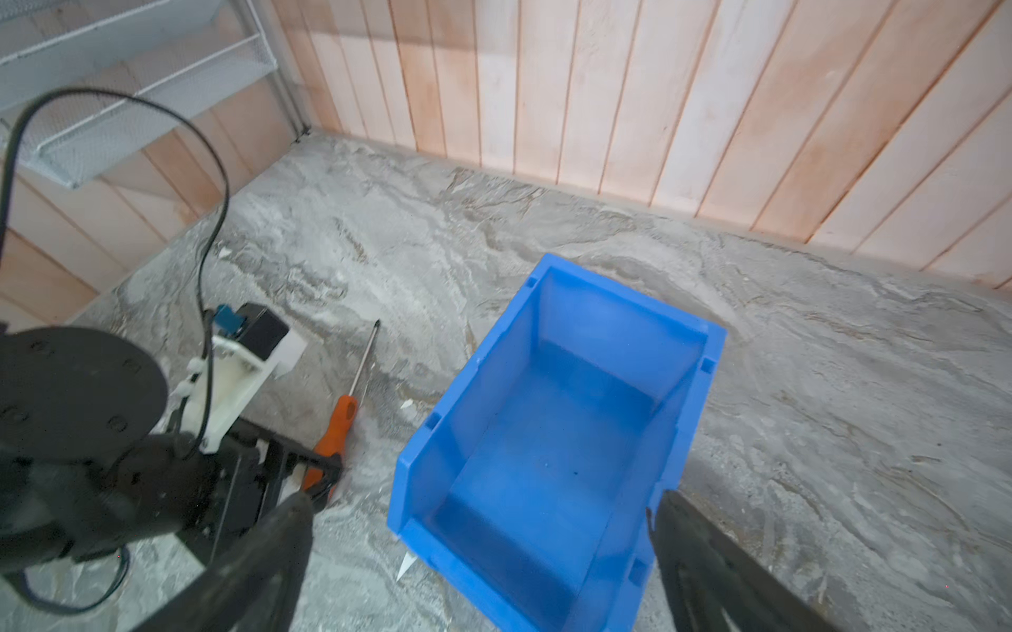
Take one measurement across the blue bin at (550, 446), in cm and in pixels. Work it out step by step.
True size: about 15.4 cm
Edge pixels: (433, 411), (669, 488)
Apparent size = sqrt((669 - 433)^2 + (488 - 411)^2) = 248 px
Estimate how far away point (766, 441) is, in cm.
32.0
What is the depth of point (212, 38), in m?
0.549
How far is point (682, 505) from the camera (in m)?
0.086
